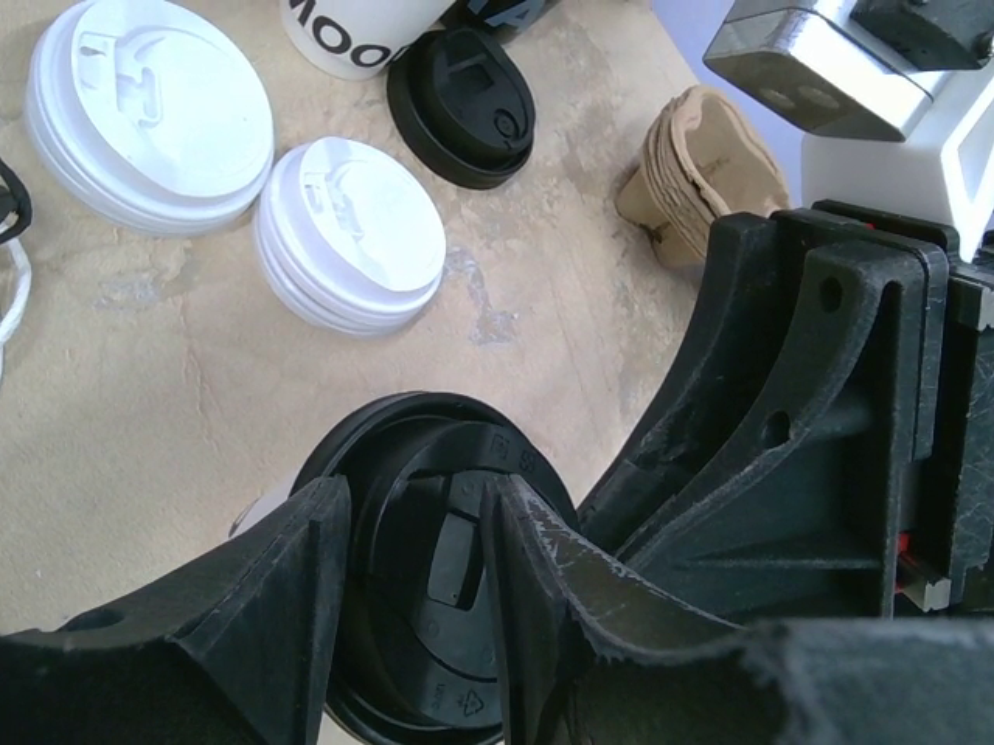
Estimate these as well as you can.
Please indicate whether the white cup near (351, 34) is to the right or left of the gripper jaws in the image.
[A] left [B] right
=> A
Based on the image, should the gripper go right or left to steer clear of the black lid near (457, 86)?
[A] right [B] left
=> B
